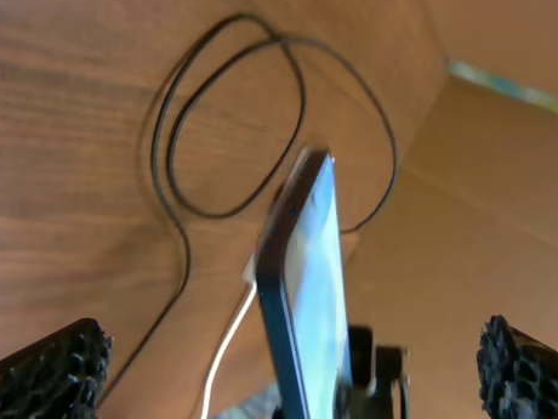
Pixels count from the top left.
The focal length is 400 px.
fingers to the phone near (x=303, y=273) how far
No need to be exact. Spell it out.
Answer:
two centimetres
